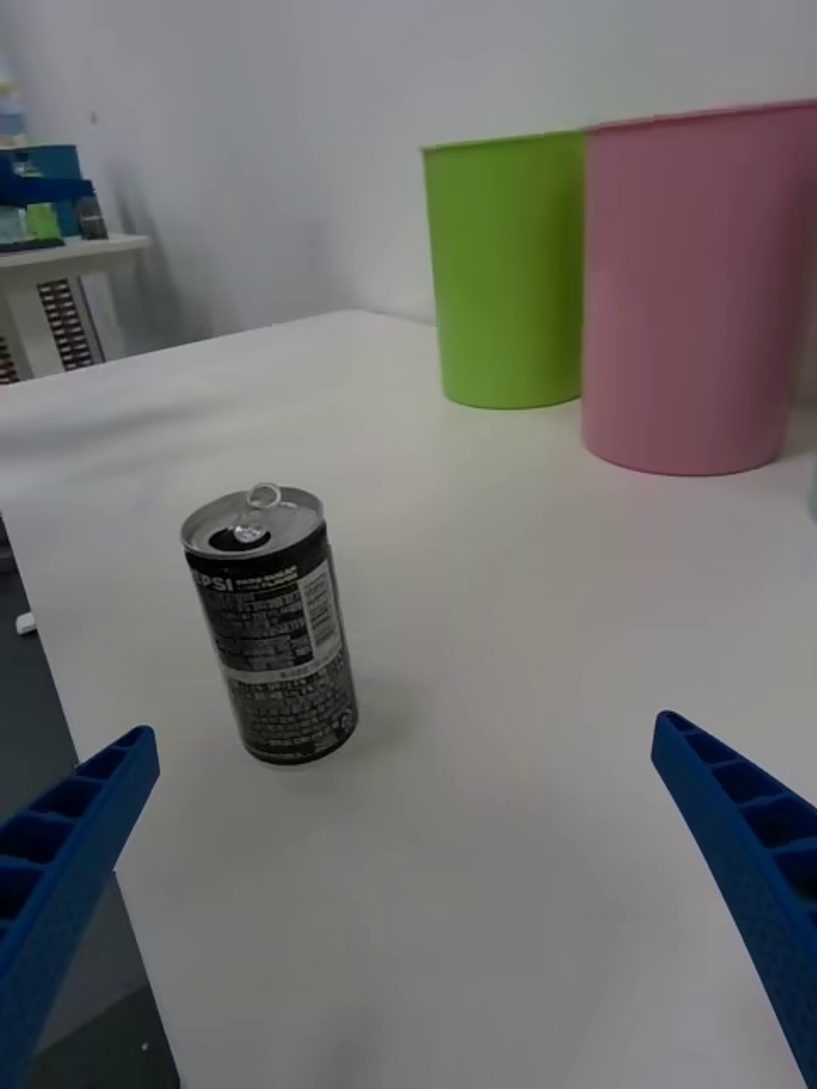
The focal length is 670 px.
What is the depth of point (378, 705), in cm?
30.0
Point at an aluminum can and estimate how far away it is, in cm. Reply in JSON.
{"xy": [274, 628], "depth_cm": 23.9}
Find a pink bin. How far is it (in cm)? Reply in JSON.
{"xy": [697, 288], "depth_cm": 41.0}
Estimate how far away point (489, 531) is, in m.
0.43
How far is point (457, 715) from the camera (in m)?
0.29
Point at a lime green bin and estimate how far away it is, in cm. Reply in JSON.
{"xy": [506, 274], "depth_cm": 56.9}
